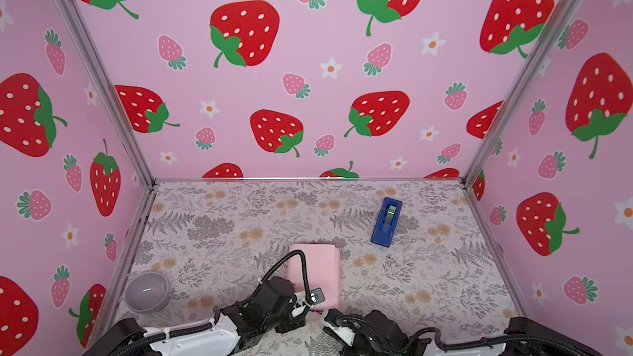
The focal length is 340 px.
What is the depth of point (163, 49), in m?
0.913
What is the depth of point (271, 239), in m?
1.082
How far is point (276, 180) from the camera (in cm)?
123.7
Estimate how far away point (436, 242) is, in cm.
106.8
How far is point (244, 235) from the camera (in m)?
1.090
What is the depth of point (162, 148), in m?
1.165
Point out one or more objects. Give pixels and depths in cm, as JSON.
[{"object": "grey round lid disc", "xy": [144, 292], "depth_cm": 93.4}, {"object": "blue tape dispenser", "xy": [386, 223], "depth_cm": 104.8}]
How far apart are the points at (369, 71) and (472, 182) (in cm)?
61.6
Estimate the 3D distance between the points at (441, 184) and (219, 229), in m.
0.817
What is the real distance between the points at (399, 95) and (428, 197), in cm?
38.5
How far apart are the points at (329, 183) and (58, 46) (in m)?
0.874
